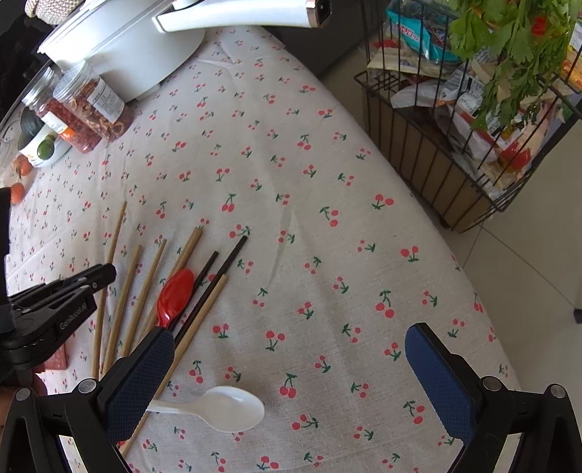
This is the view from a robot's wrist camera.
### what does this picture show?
a gripper's view of a table with a cherry-patterned cloth, with spoons and chopstick-like sticks on it, jars at the back and a wire basket of packages off to the side.

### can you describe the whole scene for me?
a table covered with a white cherry-print cloth holds a bunch of wooden and dark sticks, a red spoon and a white spoon, with jars and a big white container toward the top left. a black wire basket with packages and leafy greens stands beside the table on the right, over a tiled floor. black gripper fingers show along the bottom, and another black device pokes in from the left.

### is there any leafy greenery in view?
yes, at the top right

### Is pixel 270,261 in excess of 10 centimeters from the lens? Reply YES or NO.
YES

